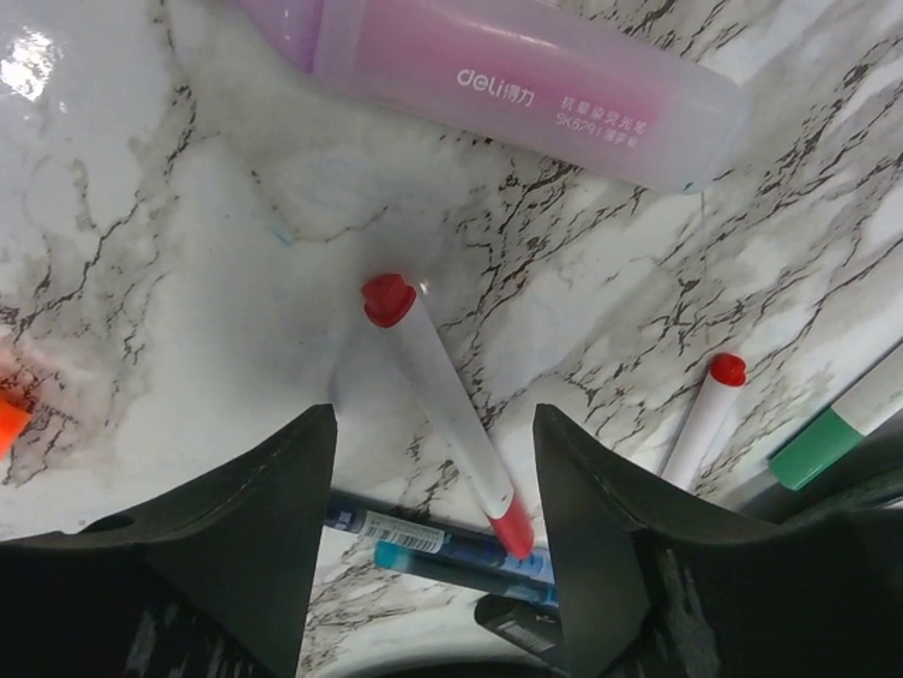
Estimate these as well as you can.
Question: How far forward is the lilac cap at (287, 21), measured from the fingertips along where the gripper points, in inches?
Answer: 0.5 in

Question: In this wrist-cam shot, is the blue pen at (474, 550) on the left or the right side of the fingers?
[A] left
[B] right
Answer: [B]

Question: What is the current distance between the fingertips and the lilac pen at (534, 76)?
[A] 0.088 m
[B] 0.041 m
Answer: [A]

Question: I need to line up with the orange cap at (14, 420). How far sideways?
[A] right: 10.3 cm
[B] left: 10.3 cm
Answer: [B]

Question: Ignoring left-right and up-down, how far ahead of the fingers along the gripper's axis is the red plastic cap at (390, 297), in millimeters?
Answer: 7 mm

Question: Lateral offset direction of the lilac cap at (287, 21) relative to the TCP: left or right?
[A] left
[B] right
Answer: [A]

